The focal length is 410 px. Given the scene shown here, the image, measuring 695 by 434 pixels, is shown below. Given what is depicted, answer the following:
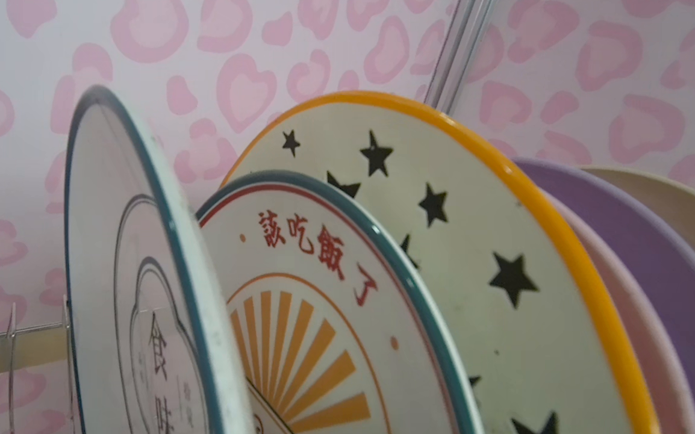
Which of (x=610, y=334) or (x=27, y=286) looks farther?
(x=27, y=286)

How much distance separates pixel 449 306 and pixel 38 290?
0.431 metres

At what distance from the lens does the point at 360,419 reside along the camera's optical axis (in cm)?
12.5

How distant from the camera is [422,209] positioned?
135 mm

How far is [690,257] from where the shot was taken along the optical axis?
0.586ft

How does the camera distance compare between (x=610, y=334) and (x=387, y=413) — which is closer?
(x=610, y=334)

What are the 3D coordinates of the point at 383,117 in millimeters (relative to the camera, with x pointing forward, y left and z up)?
(140, -10, 29)

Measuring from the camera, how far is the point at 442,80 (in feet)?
2.026

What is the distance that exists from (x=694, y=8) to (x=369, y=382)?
1.689 ft

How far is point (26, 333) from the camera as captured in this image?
7.76 inches

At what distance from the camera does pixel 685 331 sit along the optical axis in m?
0.178

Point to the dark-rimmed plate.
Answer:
(155, 356)

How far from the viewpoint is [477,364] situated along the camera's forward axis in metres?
0.120

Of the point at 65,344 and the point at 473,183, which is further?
the point at 65,344

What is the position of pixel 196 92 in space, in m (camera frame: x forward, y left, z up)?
(0.406, 0.158, 0.121)

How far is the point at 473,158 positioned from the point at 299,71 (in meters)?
0.398

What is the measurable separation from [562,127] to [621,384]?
51.6 centimetres

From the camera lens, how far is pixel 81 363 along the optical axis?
0.623ft
